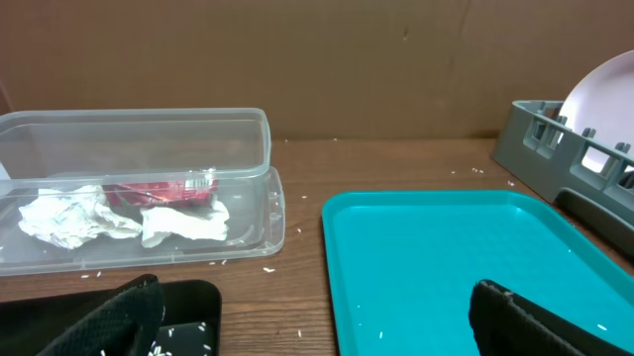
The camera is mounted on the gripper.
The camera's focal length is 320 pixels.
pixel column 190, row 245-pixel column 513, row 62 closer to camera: pixel column 190, row 245
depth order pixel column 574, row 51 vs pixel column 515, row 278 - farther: pixel column 574, row 51
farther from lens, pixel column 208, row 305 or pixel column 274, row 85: pixel column 274, row 85
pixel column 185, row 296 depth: 0.256 meters
